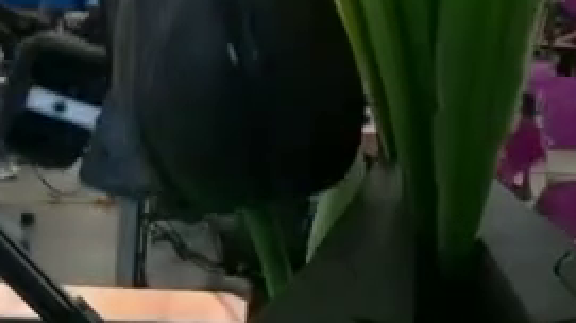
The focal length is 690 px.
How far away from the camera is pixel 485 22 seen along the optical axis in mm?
74

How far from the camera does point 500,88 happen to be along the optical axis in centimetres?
7.7

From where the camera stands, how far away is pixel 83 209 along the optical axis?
11.743ft

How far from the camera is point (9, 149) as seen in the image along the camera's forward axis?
1.081 ft

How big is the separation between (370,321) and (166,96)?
0.099 m

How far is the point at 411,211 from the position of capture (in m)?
0.085

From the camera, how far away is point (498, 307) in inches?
2.70

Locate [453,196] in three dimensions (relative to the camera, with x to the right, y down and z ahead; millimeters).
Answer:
(21, 4, 86)

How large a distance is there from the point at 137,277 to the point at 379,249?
77.28 inches

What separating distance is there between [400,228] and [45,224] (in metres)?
3.474

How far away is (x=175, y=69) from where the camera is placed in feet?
0.489

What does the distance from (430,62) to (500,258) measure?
0.077 feet

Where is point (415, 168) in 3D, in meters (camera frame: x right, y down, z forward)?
(0.016, 0.001, 0.085)

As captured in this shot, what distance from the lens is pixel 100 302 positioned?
71.8 centimetres

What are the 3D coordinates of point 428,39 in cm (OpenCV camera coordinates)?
(1.7, -1.4, 7.9)

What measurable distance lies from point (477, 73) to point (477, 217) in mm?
17

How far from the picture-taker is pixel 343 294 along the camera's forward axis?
0.217 ft
